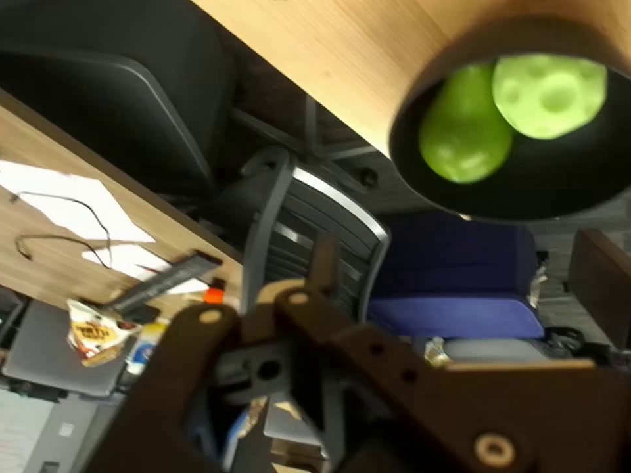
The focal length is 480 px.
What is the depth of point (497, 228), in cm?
191.8
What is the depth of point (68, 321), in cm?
200.1
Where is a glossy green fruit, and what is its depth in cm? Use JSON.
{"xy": [465, 133], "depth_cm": 32.3}
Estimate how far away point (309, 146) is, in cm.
165.1
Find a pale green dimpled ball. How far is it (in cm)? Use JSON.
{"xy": [550, 87], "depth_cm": 27.2}
